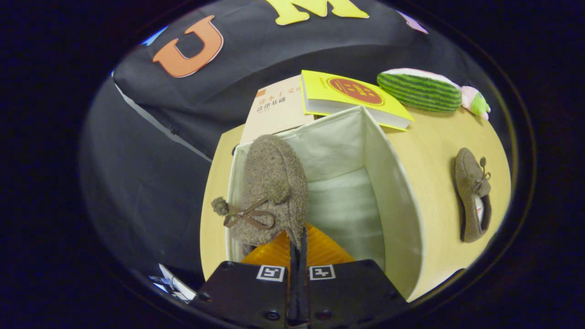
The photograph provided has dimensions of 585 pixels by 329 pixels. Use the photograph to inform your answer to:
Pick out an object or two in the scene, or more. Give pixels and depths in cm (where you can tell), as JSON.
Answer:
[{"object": "wooden table", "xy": [438, 137]}, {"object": "watermelon-shaped plush toy", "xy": [422, 89]}, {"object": "fuzzy brown shoe", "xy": [272, 192]}, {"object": "pale book", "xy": [276, 112], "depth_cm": 30.8}, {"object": "yellow book", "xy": [352, 95], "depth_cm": 25.2}, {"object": "open storage box", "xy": [393, 182]}]

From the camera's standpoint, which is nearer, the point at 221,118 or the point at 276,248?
the point at 276,248

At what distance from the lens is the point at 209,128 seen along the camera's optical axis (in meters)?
0.633

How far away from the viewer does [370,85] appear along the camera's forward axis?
32.6cm

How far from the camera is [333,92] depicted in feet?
0.808

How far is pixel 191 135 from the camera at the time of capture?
0.655 meters

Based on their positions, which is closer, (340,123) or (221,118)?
(340,123)

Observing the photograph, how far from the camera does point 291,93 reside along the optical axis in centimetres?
33.5

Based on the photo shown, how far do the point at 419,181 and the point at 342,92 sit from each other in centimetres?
26.0

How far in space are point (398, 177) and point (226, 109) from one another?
0.670 m

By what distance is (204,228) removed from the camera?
0.354m

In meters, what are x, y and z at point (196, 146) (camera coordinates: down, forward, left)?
(-0.135, 0.737, 0.608)

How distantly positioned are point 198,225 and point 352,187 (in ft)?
2.568

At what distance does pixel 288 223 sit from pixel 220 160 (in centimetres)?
48.0

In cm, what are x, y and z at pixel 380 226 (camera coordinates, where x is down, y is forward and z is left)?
(11.9, 20.3, -14.5)

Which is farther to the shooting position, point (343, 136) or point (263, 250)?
point (343, 136)

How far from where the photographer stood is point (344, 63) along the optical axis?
1.284 feet

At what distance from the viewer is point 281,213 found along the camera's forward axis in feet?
0.383
